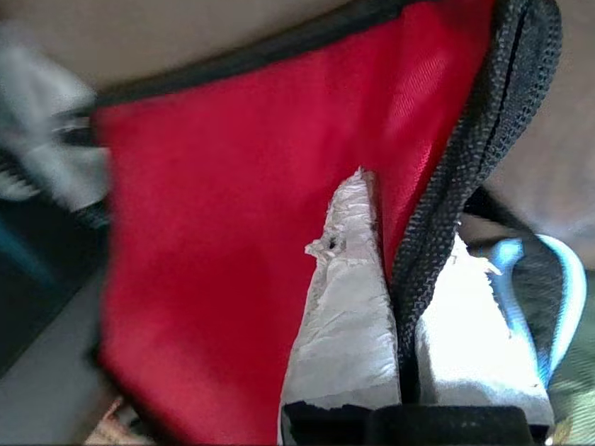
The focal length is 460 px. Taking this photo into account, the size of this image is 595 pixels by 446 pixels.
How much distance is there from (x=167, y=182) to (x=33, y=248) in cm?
23.8

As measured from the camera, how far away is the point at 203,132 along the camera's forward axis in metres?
0.230

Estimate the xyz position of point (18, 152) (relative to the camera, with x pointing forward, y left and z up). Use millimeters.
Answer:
(355, 201, 52)

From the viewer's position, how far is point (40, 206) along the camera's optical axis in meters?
0.441

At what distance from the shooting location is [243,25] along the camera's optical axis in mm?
182

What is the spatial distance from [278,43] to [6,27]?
0.180 meters

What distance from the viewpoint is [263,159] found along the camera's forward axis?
213mm

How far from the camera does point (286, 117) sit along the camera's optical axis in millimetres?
192

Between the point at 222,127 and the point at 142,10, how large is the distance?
5.9 centimetres

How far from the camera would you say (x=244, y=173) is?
22.5 centimetres

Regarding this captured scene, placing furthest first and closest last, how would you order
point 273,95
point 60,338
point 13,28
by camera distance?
point 60,338 > point 13,28 > point 273,95

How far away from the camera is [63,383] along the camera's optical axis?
0.418 m

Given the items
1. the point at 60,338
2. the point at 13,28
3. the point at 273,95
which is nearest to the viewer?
the point at 273,95

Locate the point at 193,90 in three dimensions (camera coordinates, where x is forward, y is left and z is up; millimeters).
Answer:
(221, 48, 63)

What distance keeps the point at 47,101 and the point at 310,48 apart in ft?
0.703

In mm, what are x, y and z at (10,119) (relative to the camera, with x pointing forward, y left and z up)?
(327, 190, 70)

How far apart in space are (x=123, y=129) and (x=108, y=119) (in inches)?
0.63

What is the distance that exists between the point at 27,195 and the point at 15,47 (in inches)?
6.70

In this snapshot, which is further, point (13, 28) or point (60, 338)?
point (60, 338)

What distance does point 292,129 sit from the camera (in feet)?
0.634

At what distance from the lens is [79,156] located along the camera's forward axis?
1.107 ft

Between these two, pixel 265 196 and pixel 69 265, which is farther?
pixel 69 265
